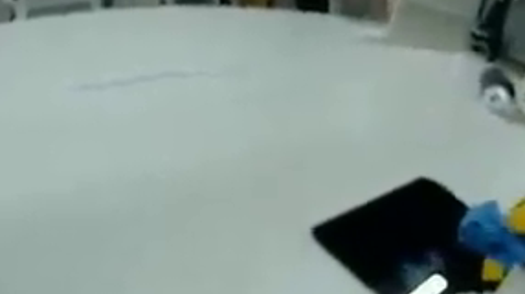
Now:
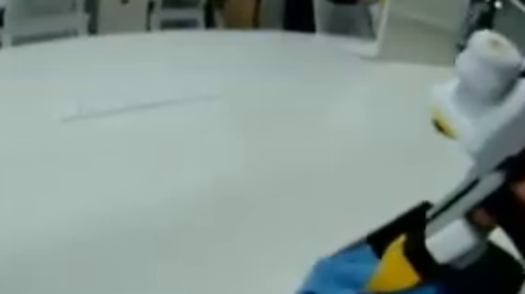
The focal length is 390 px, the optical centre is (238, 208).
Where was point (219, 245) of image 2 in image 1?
[223, 209]
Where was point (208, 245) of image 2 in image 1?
[212, 208]
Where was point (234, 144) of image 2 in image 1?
[242, 117]
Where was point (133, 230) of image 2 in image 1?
[142, 193]
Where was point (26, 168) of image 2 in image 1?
[41, 133]
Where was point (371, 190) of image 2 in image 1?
[372, 166]
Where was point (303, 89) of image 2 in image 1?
[313, 68]
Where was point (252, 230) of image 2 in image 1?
[255, 197]
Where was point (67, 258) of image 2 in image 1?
[78, 216]
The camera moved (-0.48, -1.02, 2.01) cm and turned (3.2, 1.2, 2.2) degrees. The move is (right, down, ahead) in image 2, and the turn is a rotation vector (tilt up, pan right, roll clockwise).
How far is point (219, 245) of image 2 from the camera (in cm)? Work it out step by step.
In image 1: (223, 209)
Lens distortion: small
Corrected for the turn = (223, 209) rotated by (-3.2, -1.2, -2.2) degrees = (215, 232)
Parallax in y = 232 - 245 = -13 px
Pixels from centre = 232 - 208 = 24 px
Depth = (focal length * move down - pixels from centre * move ahead) / parallax = (390 * (-1.02) - 24 * 2.01) / (-13) = (-397.8 - 48.24) / (-13) = -446.04 / (-13) = 34.3 cm
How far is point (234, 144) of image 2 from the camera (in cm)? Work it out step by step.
In image 1: (242, 117)
Lens distortion: small
Corrected for the turn = (242, 117) rotated by (-3.2, -1.2, -2.2) degrees = (231, 140)
Parallax in y = 140 - 144 = -4 px, too small to triangulate
Depth by eye: about 51.4 cm
